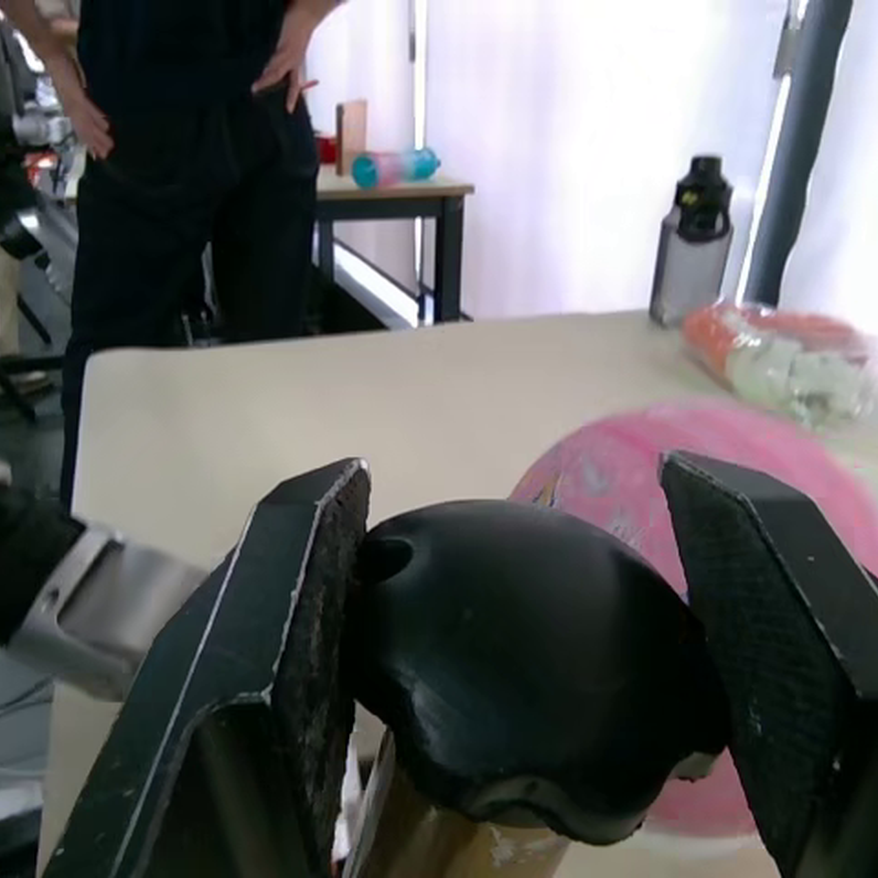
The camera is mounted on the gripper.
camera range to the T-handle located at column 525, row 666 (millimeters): 70
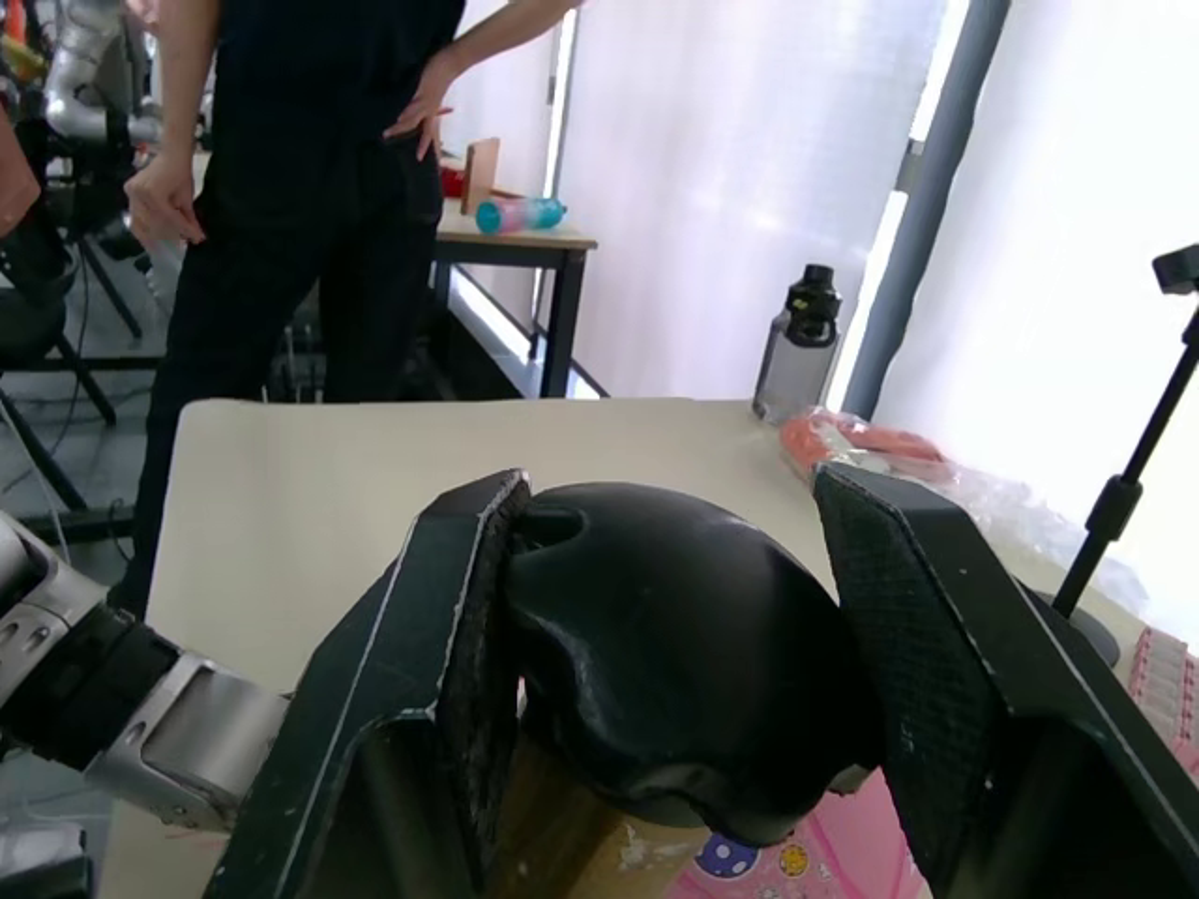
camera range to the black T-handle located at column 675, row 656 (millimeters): 70
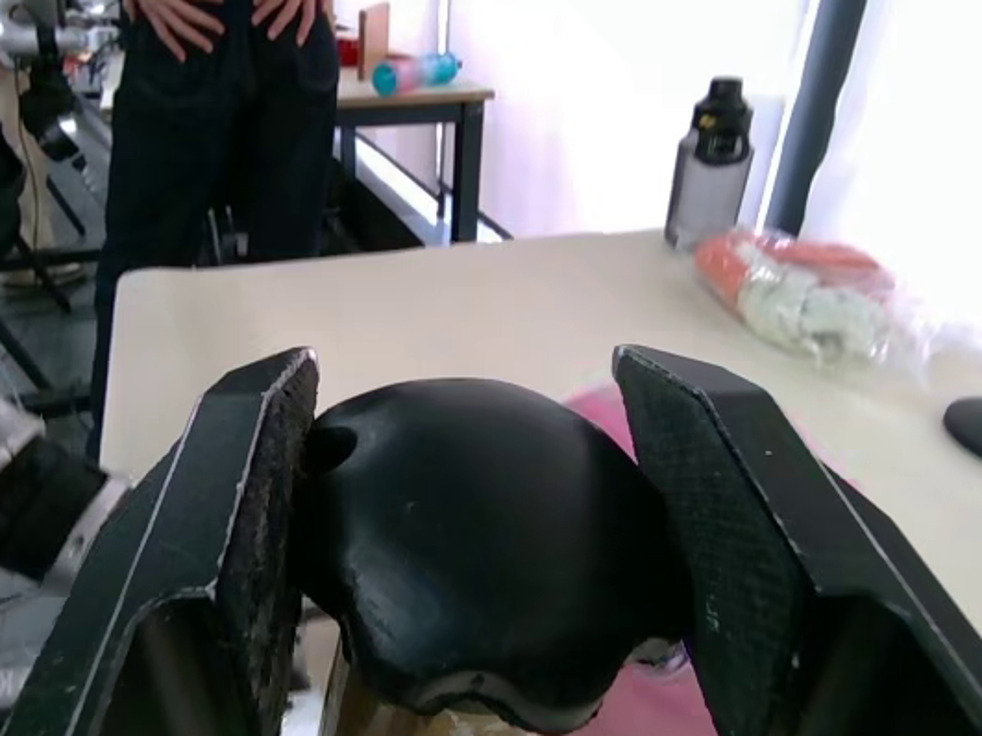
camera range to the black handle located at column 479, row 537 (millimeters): 69
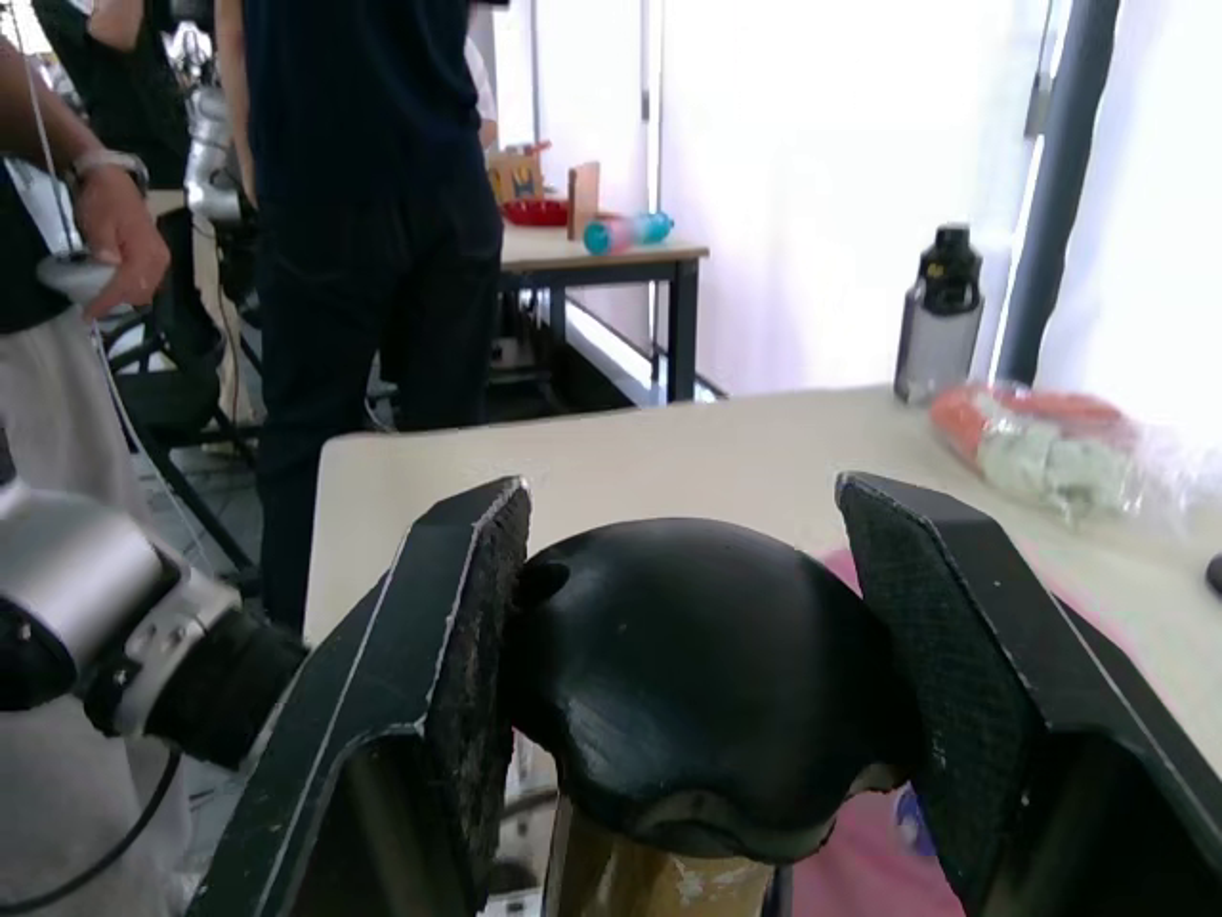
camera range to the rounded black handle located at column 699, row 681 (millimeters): 69
